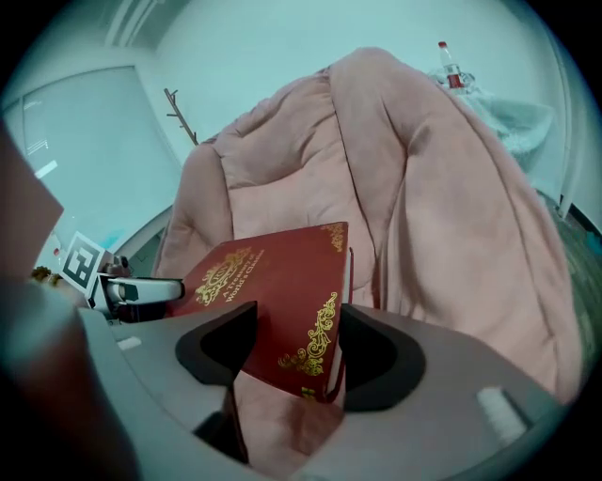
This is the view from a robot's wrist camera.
Measured in 3D, the distance from the point at [245, 219] to the point at [324, 320] is 344 millimetres.
The depth of the point at [324, 320] is 79 millimetres.
From the lens, the point at [180, 293] is about 137 millimetres away.
Of the point at [395, 224] and the point at [299, 328], the one nearer the lens is the point at [299, 328].
The distance between the camera and the point at [245, 219] comes out to 367 millimetres.
Taking depth into account, the point at [180, 293] and the point at [299, 328] are 156 millimetres apart.
